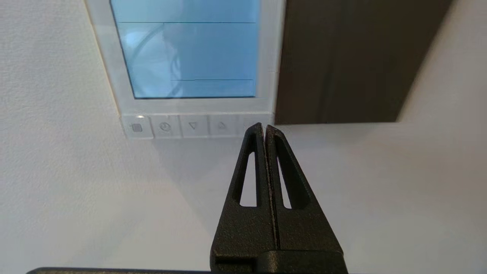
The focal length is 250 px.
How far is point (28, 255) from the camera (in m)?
0.213
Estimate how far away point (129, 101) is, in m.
0.135
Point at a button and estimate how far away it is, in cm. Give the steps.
Location: (193, 122)
Opposite edges: (181, 126), (208, 126)
Span in pixels = 208 − 181 = 27 px
Real span ≈ 1.6 cm
Depth = focal length × real span / span in pixels = 250 × 1.6 / 27 = 14.8 cm
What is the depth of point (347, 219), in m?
0.226
